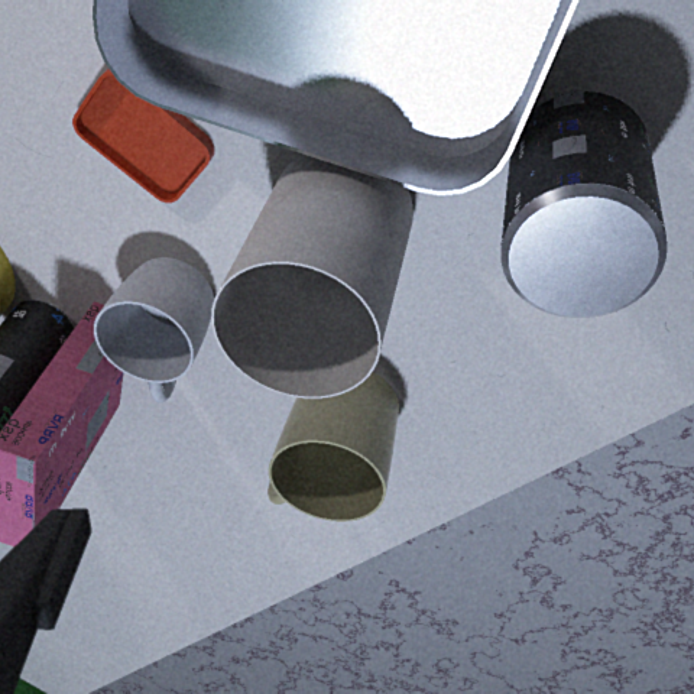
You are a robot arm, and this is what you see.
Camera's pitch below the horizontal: 49°
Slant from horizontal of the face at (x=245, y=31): 0°
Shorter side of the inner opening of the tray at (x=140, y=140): 5.1cm
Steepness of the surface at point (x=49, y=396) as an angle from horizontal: 90°
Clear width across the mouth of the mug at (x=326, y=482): 7.9cm
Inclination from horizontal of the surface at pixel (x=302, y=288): 90°
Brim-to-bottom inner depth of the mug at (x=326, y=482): 7.9cm
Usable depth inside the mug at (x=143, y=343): 5.5cm
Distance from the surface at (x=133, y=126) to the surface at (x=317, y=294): 15.5cm
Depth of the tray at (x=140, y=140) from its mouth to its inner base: 0.8cm
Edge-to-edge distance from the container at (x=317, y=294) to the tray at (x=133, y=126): 4.3cm
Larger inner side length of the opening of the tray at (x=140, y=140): 7.5cm
